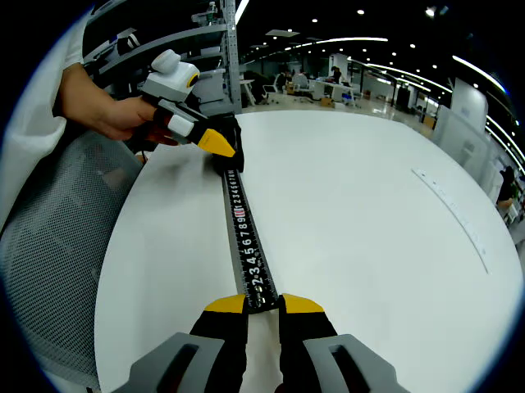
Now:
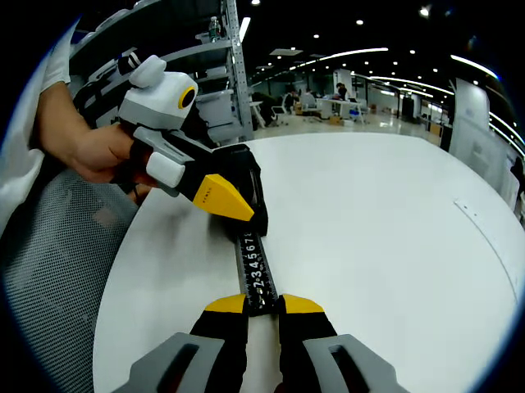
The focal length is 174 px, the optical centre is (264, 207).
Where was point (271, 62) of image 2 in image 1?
[266, 42]
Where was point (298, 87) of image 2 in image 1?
[291, 67]
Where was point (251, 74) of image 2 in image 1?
[245, 52]
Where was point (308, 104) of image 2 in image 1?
[300, 84]
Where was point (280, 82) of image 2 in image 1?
[273, 61]
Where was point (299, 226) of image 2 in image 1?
[268, 170]
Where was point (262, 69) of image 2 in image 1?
[256, 48]
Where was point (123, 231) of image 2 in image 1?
[131, 183]
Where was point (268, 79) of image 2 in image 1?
[262, 58]
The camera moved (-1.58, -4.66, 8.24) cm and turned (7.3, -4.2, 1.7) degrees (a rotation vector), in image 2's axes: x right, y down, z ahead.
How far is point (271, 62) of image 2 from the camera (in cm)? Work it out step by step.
Same point in image 1: (266, 42)
Lens distortion: too large to triangulate
Depth by eye ≈ 437.1 cm
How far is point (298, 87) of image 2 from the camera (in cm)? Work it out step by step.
Same point in image 1: (291, 67)
Lens distortion: too large to triangulate
Depth by eye ≈ 478.5 cm
